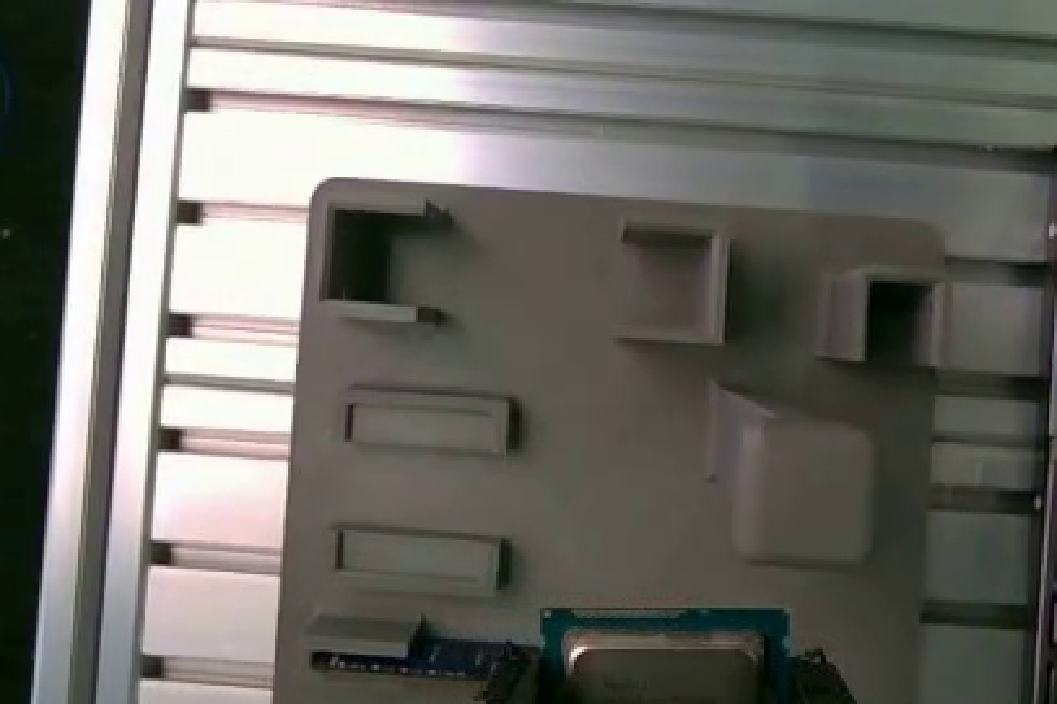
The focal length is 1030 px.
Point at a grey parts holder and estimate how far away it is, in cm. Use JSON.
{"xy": [621, 422], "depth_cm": 35.1}
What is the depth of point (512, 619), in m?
0.349
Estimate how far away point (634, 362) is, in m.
0.351
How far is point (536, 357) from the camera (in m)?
0.351
